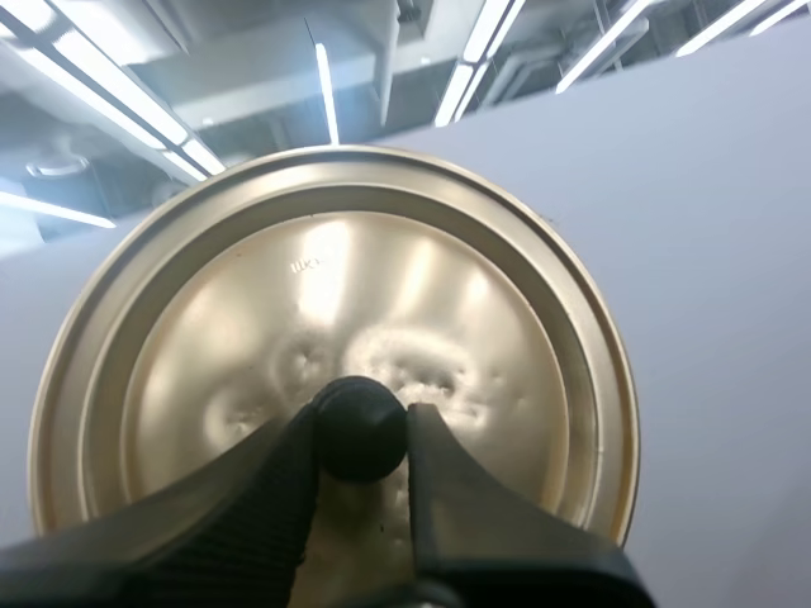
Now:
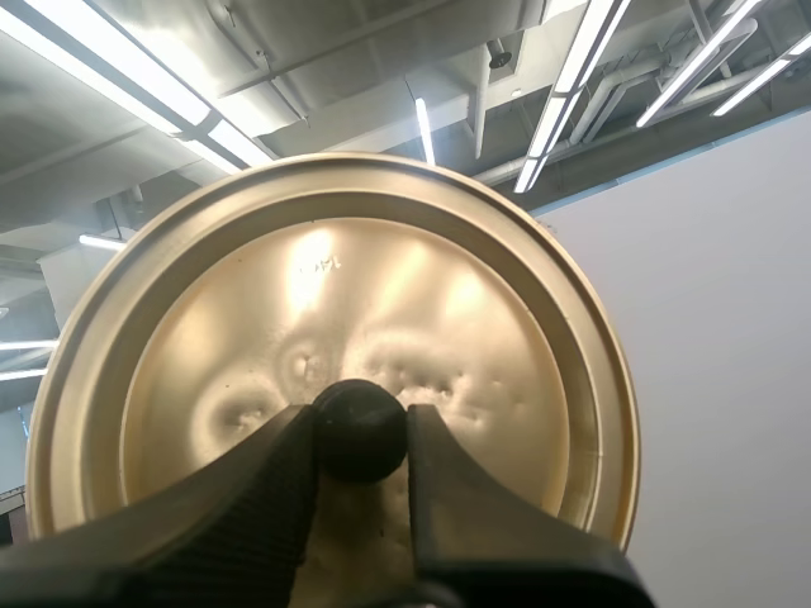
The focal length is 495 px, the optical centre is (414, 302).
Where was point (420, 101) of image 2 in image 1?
[321, 51]
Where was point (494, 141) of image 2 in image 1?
[400, 109]
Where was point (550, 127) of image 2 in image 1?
[457, 97]
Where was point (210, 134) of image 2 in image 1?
[58, 47]
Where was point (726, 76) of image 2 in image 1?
[619, 71]
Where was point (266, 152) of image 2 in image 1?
[138, 84]
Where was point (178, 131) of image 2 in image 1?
[11, 36]
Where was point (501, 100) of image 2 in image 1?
[408, 65]
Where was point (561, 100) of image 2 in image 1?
[469, 69]
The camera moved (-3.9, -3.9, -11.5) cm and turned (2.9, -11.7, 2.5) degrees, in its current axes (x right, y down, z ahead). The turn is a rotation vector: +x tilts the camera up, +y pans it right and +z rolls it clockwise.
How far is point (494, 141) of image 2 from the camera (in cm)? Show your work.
Same point in image 1: (400, 109)
Lens distortion: small
Without the rotation = (400, 109) rotated by (-2.9, 11.7, -2.5) degrees = (493, 134)
Disparity in y = 134 - 141 = -7 px, too small to triangulate
Depth ≈ 484.9 cm
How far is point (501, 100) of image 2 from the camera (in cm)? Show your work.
Same point in image 1: (408, 65)
Lens distortion: small
Without the rotation = (408, 65) rotated by (-2.9, 11.7, -2.5) degrees = (499, 90)
Disparity in y = 90 - 100 = -10 px
Pixels from centre = 90 - 302 = -212 px
Depth = (focal length * move down - pixels from centre * move ahead) / disparity = (495 * (-3.9) - (-212) * (-11.5)) / (-10) = (-1930.5 - 2438) / (-10) = -4368.5 / (-10) = 436.9 cm
